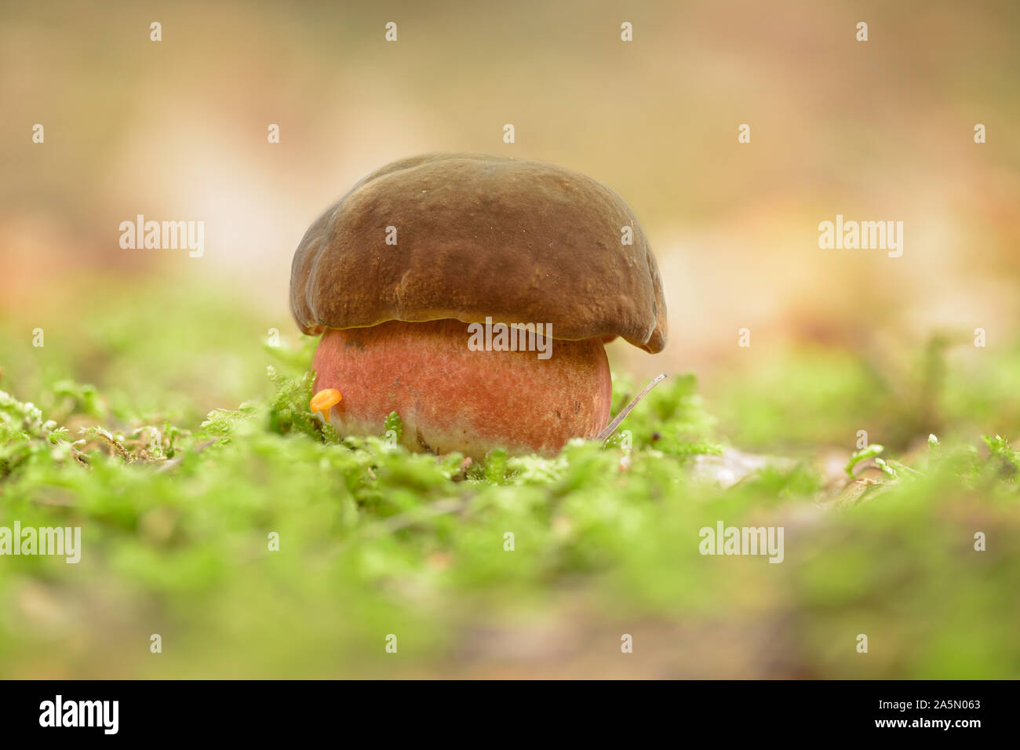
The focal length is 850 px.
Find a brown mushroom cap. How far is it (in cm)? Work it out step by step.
Location: (480, 251)
Edge pixels: (300, 245), (655, 263)
Span in the image = sqrt((655 - 300)**2 + (263 - 245)**2) = 355 px
Physical span ~ 6.5 cm
Distance from the camera = focal length * physical span / span in the image = 850 * 6.5 / 355 = 15.6 cm
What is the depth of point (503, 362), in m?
0.16
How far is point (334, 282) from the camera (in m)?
0.16
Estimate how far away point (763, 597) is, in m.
0.10
